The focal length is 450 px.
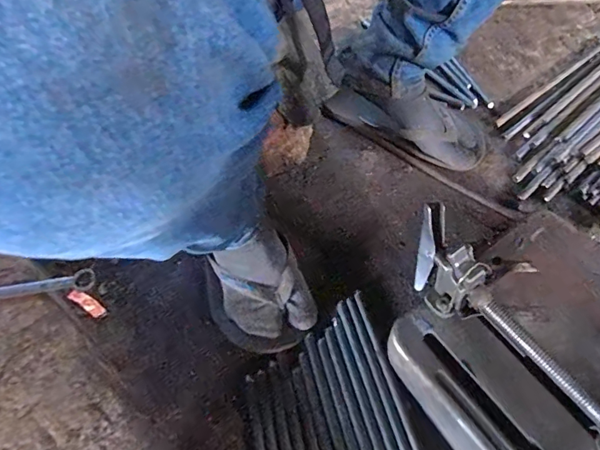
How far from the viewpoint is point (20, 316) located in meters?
0.564

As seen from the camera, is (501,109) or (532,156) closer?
(532,156)

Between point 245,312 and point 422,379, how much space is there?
216 millimetres

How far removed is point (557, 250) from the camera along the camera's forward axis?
0.474 metres

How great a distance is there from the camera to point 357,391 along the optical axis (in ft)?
1.638

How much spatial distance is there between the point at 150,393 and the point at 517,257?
1.443ft

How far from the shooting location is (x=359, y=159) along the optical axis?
678mm

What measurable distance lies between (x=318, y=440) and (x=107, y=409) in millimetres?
207

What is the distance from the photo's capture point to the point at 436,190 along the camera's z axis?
635mm

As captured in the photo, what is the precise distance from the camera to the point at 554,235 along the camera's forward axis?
0.483 m

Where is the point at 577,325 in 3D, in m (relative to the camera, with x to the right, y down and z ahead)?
(0.291, 0.107, 0.433)

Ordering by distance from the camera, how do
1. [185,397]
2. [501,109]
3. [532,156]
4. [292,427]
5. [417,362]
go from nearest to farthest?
[417,362] → [292,427] → [185,397] → [532,156] → [501,109]

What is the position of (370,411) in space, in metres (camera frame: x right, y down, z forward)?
(0.079, 0.199, 0.485)

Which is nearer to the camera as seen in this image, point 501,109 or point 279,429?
point 279,429

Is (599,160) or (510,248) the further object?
(599,160)

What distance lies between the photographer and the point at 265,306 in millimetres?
541

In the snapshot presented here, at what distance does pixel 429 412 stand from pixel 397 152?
0.365m

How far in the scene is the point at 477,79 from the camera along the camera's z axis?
0.720 metres

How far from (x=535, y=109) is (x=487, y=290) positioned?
0.411 metres

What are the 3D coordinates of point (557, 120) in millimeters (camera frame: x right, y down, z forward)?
(408, -164, 642)

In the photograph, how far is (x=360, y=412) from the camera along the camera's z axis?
487mm

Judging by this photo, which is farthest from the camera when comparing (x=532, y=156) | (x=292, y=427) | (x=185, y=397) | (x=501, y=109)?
(x=501, y=109)

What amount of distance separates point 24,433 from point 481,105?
0.706 metres
